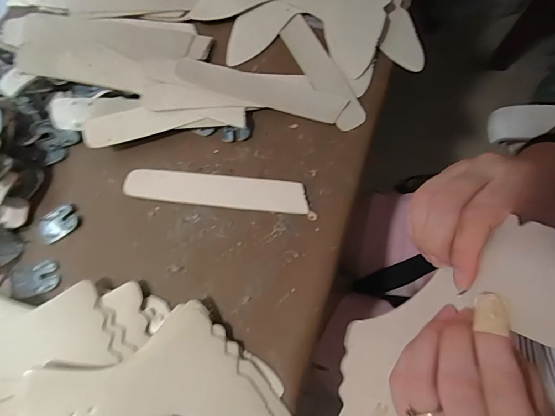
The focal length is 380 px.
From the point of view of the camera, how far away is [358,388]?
0.909ft

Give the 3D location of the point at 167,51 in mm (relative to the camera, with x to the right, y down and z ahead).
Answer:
(-120, -170, 419)

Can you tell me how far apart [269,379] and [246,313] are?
0.060 m

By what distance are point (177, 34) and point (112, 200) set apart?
20.0 centimetres

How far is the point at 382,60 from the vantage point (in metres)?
0.432

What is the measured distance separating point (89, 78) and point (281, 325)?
1.011 ft

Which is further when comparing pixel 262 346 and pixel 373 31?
pixel 373 31

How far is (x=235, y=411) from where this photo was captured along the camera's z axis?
0.324 metres

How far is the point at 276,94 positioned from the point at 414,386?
1.028 ft

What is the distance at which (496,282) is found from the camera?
218mm

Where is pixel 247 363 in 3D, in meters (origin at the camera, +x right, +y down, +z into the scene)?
(-0.027, 0.137, 0.338)

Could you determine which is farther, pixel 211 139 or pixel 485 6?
pixel 485 6

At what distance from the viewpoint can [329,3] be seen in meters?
0.463

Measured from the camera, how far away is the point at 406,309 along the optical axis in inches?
10.89

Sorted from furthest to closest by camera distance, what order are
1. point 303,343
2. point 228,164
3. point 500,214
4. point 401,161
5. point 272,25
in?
point 401,161, point 272,25, point 228,164, point 303,343, point 500,214

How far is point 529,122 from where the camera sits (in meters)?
0.508

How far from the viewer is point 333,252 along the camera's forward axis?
1.222ft

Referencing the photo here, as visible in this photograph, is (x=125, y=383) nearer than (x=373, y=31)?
Yes

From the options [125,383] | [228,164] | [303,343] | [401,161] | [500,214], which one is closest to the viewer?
[500,214]

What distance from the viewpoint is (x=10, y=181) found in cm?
36.8

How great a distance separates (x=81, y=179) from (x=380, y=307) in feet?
1.358

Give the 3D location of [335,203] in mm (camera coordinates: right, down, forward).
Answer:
(58, -5, 386)

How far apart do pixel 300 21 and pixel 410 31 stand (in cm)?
12.7
